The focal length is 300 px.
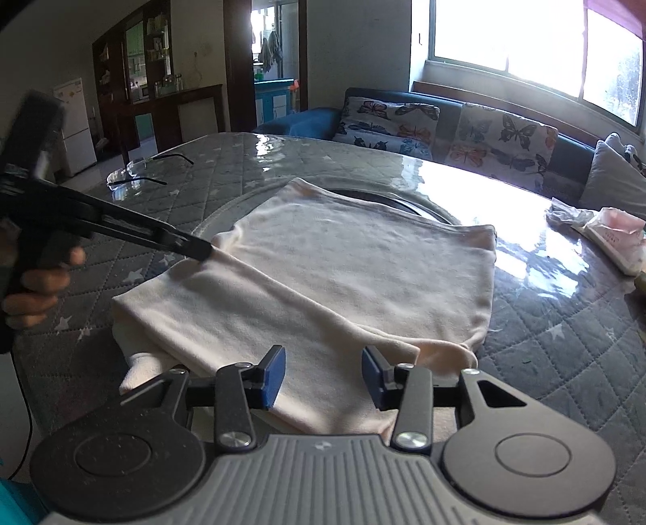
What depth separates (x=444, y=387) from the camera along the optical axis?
86 mm

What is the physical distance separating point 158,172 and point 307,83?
188.9 cm

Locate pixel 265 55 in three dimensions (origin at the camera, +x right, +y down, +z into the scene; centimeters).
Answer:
(-76.1, -294.0, 307.0)

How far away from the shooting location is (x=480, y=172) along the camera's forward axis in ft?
4.713

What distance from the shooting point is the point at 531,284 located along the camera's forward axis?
0.259 metres

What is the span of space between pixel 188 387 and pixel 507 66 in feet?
9.239

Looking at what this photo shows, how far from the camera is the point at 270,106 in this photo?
303.8cm

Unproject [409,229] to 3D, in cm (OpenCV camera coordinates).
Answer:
(9.9, -5.9, 33.4)

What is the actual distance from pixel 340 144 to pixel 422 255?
42.8 centimetres

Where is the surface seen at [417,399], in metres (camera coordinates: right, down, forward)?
(0.026, 0.032, 0.075)

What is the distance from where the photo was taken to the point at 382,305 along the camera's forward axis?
23.9 cm

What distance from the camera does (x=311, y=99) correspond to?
197.2 cm

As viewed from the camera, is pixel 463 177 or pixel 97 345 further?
pixel 463 177

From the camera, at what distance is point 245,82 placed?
230.1cm

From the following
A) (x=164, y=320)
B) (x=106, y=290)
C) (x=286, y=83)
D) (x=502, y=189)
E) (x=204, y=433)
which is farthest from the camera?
(x=286, y=83)

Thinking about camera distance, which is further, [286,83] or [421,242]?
[286,83]

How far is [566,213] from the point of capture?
38.2 centimetres

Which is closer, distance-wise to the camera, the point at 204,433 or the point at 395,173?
the point at 204,433

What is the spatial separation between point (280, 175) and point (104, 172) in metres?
3.852

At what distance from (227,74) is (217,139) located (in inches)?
83.05

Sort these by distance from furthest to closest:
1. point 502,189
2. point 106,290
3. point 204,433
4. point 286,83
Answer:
point 286,83 → point 502,189 → point 106,290 → point 204,433

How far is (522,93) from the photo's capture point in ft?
5.229

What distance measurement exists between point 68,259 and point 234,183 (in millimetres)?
329
